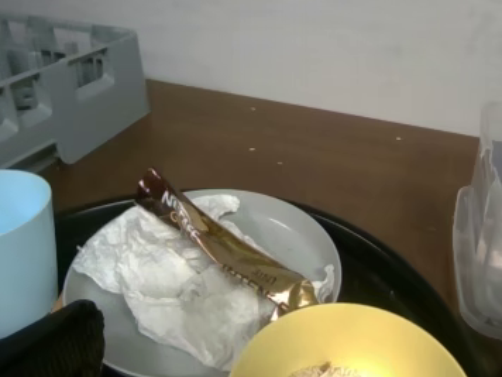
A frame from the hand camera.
1. Sideways distance, fingertips to the plate at (285, 230)?
Approximately 28 millimeters to the left.
2. How far in front of the tool tip does the gold foil wrapper at (275, 281) sit along the approach axis, ignoring sideways offset?
171 millimeters ahead.
3. Depth of the plate at (285, 230) from the viewer?
About 383 millimeters.
4. I need the approach-axis distance from the fingertips to the yellow bowl at (351, 335).
119 millimeters in the pointing direction.
5. The gold foil wrapper at (275, 281): left or right of the hand?
left
6. What vertical jog, in the gripper's frame, puts the fingertips in line with the yellow bowl at (351, 335)?
Just 124 millimeters down.
